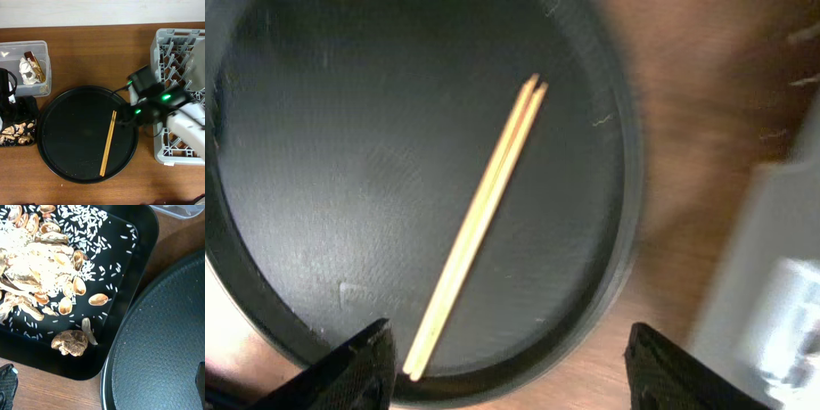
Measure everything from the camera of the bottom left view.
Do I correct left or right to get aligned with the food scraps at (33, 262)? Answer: My answer: left.
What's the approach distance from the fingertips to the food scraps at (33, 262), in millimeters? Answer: Approx. 123 millimeters.
